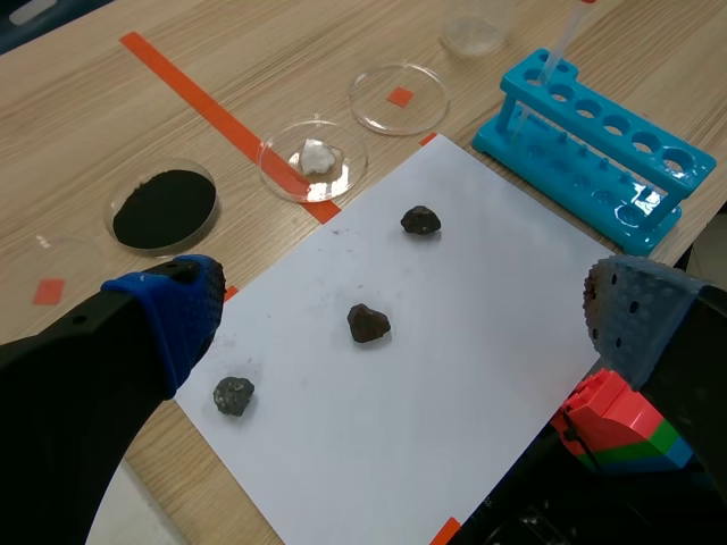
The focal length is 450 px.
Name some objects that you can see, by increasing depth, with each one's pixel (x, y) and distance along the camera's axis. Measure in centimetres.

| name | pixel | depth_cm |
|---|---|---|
| dark rock | [232, 395] | 26.7 |
| plastic pipette | [573, 23] | 27.2 |
| dark rock | [367, 325] | 29.0 |
| white paper sheet | [379, 379] | 29.0 |
| dark rock | [422, 220] | 32.7 |
| petri dish | [44, 278] | 32.8 |
| blue test tube rack | [626, 176] | 34.6 |
| black powder | [168, 208] | 35.1 |
| petri dish | [168, 207] | 35.2 |
| petri dish | [314, 159] | 36.1 |
| white chunk | [316, 157] | 36.1 |
| petri dish | [402, 98] | 41.0 |

